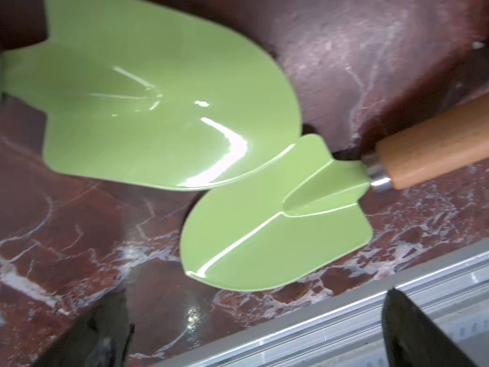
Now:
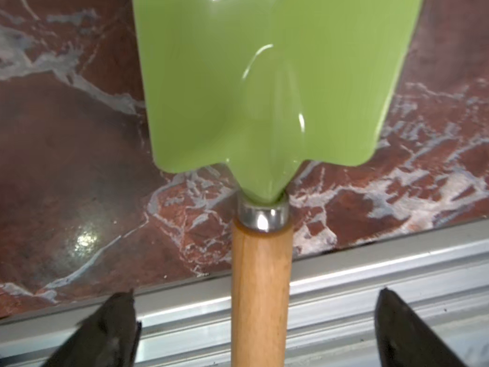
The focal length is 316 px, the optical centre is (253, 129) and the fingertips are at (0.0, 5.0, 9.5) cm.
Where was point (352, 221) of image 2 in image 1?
[340, 281]
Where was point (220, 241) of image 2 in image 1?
[258, 308]
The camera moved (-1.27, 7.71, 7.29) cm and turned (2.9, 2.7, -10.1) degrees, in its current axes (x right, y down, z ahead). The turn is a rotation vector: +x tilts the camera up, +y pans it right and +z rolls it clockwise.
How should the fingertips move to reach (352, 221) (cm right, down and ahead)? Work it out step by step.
Same point in image 1: (340, 281)
Lens distortion: small, but non-square pixels can throw off triangulation
Depth ≈ 13.6 cm
Right of the camera ≈ 4.3 cm
Down from the camera ≈ 3.7 cm
Offset = (right, down, depth) - fingertips = (4.3, 3.7, 13.6) - (0.0, 5.0, 9.5) = (4.3, -1.3, 4.1) cm
Between the fingers? no
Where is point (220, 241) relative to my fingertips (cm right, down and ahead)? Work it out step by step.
Same point in image 1: (258, 308)
Lens distortion: small, but non-square pixels can throw off triangulation
Depth ≈ 13.3 cm
Right of the camera ≈ -1.4 cm
Down from the camera ≈ 4.4 cm
Offset = (right, down, depth) - fingertips = (-1.4, 4.4, 13.3) - (0.0, 5.0, 9.5) = (-1.4, -0.6, 3.8) cm
Between the fingers? no
